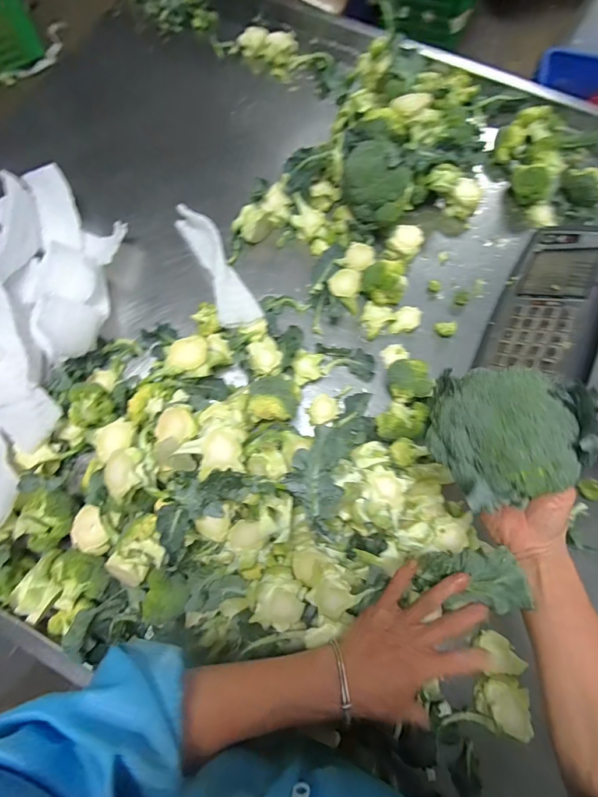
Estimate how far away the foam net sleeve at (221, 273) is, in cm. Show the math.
Edge pixels: (184, 204), (245, 325)
True span: about 20.4 cm
Span in the image = sqrt((245 - 184)^2 + (325 - 204)^2) = 136 px
Focal length: about 380 px
Depth = focal length * true span / span in the image = 380 * 20.4 / 136 = 57.0 cm
